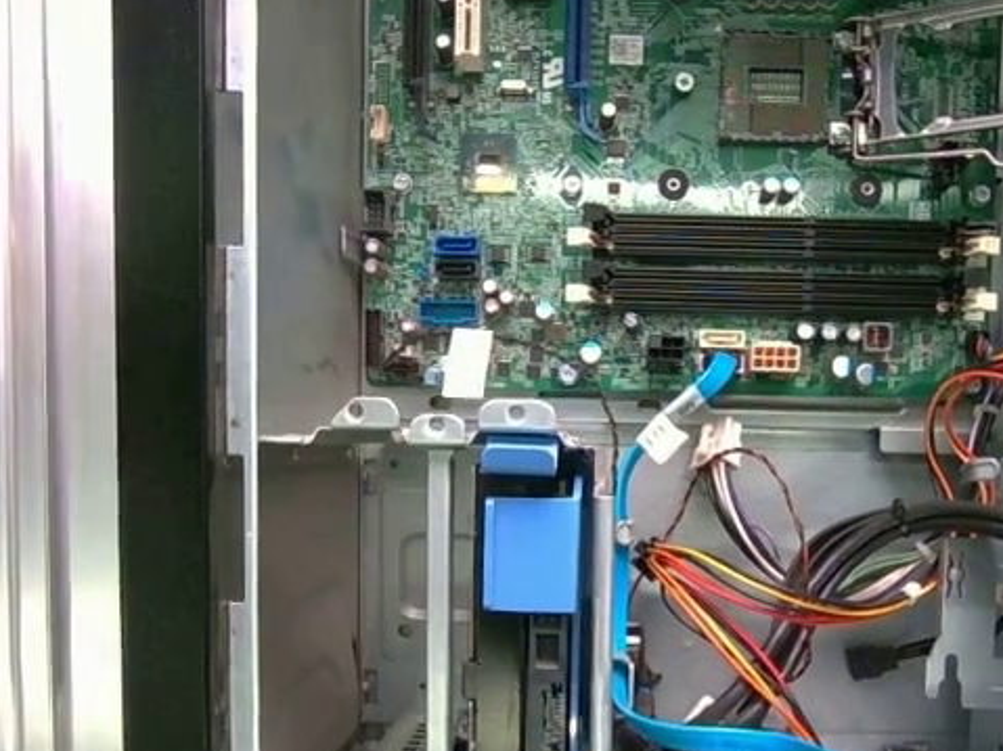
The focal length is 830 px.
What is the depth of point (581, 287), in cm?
30.5
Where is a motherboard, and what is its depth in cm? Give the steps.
Position in the image: (616, 183)
Edge pixels: (365, 190), (995, 190)
Span in pixels = 995 − 365 = 630 px
Actual span ≈ 24.2 cm
Depth = focal length × actual span ÷ span in pixels = 830 × 24.2 ÷ 630 = 31.9 cm
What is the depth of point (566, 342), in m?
0.32
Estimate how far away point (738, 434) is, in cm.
32.8
